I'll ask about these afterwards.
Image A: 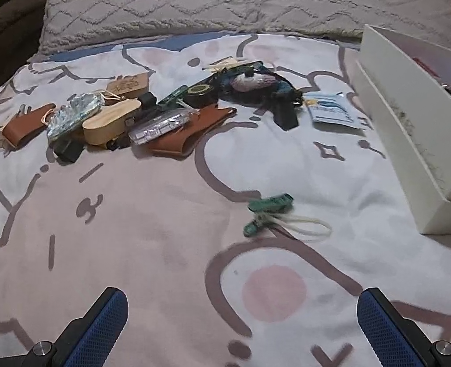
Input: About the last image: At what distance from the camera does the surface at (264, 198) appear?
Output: 9.3 inches.
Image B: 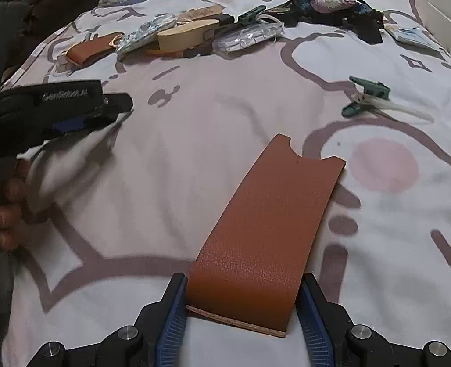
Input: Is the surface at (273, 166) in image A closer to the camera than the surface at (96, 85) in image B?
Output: Nope.
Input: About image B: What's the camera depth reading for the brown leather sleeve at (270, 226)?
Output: 4.6 inches.
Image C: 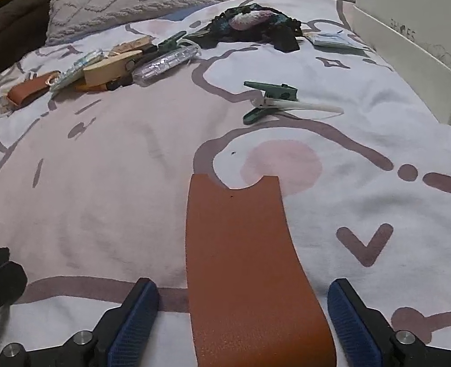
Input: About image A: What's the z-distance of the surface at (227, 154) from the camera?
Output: 10.9 inches.
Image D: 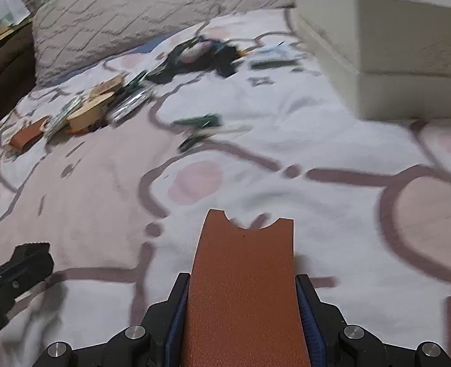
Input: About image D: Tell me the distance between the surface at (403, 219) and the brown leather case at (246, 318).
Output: 4.4 inches.
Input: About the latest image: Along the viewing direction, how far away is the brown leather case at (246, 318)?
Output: 3.4 inches.
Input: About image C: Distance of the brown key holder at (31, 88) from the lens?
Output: 13.1 inches.
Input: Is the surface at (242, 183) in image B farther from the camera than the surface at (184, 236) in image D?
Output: Nope.
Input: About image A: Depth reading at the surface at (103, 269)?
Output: 7.6 inches.
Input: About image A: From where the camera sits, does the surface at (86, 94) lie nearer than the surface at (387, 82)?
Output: Nope.
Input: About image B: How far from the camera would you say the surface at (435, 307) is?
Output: 3.3 inches.
